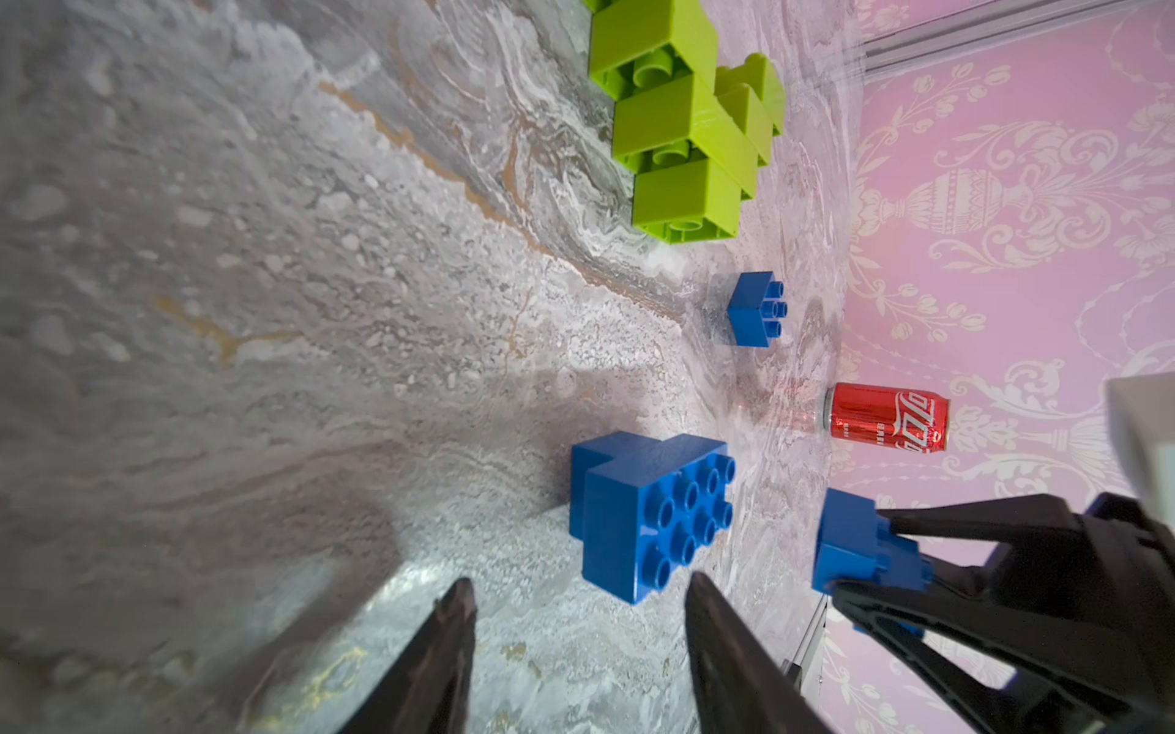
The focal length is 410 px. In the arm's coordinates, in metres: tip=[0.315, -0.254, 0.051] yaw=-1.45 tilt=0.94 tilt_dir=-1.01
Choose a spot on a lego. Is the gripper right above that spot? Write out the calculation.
Lego: at (756, 309)
Going straight down, the gripper lands at: (480, 537)
Offset right in the picture ≈ 0.182 m
Offset up in the picture ≈ 0.059 m
Picture right, in the arm's axes = (cos(yaw), sin(yaw)) = (cos(-1.45), sin(-1.45)) = (0.121, -0.993)
Picture up, in the arm's axes = (-sin(yaw), cos(yaw)) = (0.993, 0.121)
Move = offset right × picture right + offset up × picture up = 0.182 × (0.121, -0.993) + 0.059 × (0.993, 0.121) = (0.081, -0.174) m
Goal = tip + move = (0.315, -0.254) + (0.081, -0.174) = (0.396, -0.428) m
Length of the move = √(0.081² + (-0.174)²) = 0.192 m
Lined up (within 0.02 m)? 0.192 ≥ 0.02, so no
